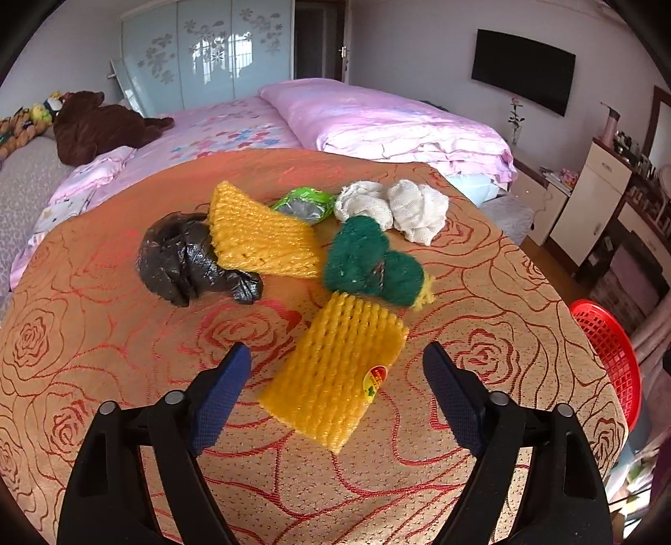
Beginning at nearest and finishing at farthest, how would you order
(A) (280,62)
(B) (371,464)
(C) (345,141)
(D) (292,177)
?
(B) (371,464) < (D) (292,177) < (C) (345,141) < (A) (280,62)

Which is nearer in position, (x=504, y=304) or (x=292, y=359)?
(x=292, y=359)

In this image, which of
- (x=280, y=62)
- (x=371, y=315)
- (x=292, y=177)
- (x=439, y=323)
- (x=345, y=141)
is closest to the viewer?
(x=371, y=315)

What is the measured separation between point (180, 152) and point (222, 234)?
0.93 metres

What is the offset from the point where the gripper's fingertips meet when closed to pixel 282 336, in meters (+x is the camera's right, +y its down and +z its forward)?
(-0.029, -0.003, 0.010)

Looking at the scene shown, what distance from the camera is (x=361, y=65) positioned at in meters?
2.79

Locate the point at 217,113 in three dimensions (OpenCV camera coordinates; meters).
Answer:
(-0.736, -1.037, 1.251)

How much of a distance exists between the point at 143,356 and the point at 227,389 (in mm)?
84

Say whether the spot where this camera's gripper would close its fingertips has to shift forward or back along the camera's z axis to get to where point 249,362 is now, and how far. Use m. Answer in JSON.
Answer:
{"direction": "back", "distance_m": 0.022}

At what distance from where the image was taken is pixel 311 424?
0.306 ft

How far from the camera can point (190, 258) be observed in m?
0.12

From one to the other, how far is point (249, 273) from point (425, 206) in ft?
0.42

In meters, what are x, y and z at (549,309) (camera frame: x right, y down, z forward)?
(0.183, 0.026, 0.164)

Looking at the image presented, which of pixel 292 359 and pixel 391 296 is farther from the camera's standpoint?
pixel 391 296

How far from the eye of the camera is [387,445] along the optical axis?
10.3cm

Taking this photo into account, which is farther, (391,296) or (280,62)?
(280,62)

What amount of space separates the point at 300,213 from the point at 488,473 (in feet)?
0.62

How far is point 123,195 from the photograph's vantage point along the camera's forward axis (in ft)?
0.87

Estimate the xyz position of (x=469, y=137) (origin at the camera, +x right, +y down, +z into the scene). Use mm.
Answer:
(441, -468, 677)

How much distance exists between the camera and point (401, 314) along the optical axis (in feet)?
0.51

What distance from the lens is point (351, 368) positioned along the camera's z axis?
11.1 cm

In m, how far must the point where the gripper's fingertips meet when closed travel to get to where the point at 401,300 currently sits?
0.05

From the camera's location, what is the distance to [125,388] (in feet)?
0.34

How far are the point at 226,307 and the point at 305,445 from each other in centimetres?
9.3

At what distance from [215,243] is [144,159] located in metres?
1.06

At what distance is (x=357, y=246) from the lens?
148 millimetres

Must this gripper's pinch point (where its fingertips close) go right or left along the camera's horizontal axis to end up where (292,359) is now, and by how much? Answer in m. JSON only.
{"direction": "left", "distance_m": 0.019}
